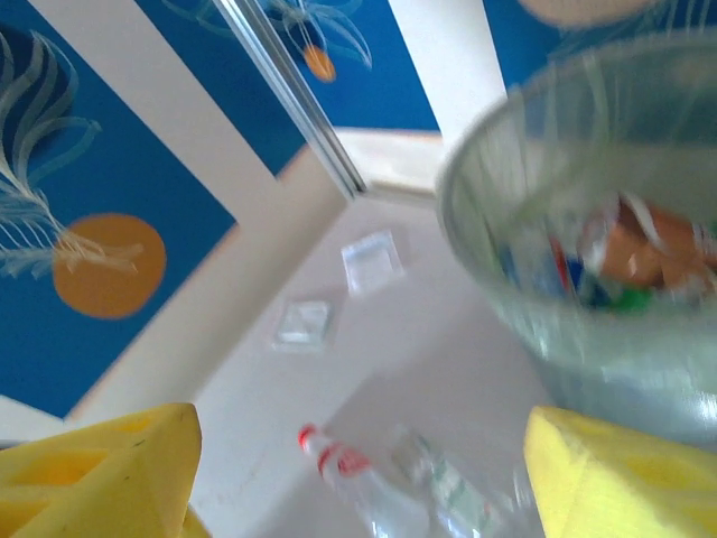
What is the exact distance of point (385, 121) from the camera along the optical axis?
0.72 m

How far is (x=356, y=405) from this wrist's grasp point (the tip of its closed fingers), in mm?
526

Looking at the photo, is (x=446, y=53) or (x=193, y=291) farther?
(x=193, y=291)

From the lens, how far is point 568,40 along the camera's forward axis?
0.44 m

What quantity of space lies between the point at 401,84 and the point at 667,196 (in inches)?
14.56

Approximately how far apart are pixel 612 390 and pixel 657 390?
3.14 inches

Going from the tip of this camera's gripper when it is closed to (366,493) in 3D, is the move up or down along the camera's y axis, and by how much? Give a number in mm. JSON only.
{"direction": "down", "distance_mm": 203}

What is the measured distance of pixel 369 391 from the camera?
60.1 centimetres

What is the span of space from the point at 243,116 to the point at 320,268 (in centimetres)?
29.4

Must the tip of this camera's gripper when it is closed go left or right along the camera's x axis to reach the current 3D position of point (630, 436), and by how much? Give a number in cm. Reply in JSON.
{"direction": "right", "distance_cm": 4.6}

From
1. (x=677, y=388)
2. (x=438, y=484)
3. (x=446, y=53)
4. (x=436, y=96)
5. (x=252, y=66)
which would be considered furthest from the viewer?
(x=252, y=66)

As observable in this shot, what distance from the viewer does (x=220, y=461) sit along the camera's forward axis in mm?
645

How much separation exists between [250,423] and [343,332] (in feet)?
0.64

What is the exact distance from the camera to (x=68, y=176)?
23.19 inches

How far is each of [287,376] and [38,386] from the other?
1.160 feet

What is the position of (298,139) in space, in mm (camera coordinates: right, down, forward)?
(-109, -245, 831)

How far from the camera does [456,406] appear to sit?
1.749 ft

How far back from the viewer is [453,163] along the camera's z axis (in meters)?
0.37

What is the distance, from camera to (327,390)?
24.98 inches

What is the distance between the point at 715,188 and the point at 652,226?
0.16 metres

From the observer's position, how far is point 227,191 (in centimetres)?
75.8

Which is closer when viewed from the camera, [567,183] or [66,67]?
[567,183]

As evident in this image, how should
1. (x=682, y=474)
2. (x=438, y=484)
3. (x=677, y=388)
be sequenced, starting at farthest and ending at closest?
(x=438, y=484), (x=677, y=388), (x=682, y=474)

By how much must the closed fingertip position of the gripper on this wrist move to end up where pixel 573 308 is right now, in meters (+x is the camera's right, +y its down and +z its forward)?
(0.119, -0.012, 0.149)

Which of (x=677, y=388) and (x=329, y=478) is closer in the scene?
(x=677, y=388)

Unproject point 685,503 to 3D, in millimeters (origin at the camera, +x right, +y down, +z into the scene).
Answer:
(44, 31, 58)

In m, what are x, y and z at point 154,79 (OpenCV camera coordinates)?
(-0.293, -0.275, 0.633)
